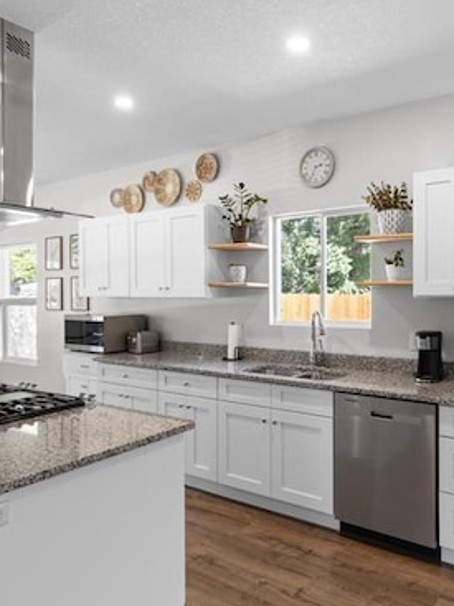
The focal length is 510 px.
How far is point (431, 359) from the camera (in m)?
3.021
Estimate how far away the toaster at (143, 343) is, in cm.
448.4
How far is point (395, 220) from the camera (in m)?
3.199
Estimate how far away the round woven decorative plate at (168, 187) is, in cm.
455.5
